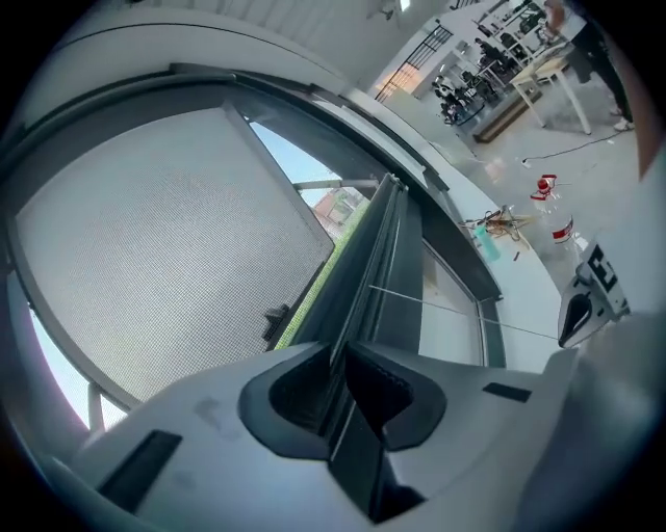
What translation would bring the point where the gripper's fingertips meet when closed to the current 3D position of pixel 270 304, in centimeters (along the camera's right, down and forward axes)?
(-20.6, 6.7, 32.7)

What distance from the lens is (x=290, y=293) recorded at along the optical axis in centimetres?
49.7

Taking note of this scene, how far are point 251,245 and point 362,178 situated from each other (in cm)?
40.3

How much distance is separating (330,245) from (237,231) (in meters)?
0.361

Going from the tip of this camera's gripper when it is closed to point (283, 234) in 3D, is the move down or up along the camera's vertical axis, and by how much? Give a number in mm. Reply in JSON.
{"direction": "up", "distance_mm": 160}

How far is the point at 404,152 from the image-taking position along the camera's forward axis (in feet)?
5.070

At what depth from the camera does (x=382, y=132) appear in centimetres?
152.3

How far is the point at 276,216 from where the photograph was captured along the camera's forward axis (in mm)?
518

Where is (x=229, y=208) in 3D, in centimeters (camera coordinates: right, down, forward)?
(-31.6, -16.6, 39.5)

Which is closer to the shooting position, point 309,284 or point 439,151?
point 309,284

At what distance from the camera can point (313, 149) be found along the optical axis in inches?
17.71

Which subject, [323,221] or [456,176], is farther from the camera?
[456,176]

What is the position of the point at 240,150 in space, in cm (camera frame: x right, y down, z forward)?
(-34.5, -41.2, 43.7)

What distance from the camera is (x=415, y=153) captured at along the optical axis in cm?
162.4

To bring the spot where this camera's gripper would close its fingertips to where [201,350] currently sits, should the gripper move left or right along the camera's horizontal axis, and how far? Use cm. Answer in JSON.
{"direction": "left", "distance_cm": 32.4}

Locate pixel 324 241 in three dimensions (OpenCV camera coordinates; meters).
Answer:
(-0.054, -0.097, 0.653)

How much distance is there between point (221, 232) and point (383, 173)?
1.620 feet

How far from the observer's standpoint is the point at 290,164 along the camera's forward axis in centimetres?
50.6

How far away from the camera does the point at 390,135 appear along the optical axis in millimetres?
1556

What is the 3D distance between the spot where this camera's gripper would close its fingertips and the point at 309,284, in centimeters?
45.5

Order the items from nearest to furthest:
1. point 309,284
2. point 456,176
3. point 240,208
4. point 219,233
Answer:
point 219,233
point 240,208
point 309,284
point 456,176

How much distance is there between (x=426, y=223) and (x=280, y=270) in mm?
514

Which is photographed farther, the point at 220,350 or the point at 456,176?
the point at 456,176

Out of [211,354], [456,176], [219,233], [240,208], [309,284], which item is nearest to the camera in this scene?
[211,354]

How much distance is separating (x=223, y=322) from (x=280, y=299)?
17.8cm

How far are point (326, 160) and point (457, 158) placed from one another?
8.415 feet

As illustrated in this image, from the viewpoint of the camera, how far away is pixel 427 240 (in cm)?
52.4
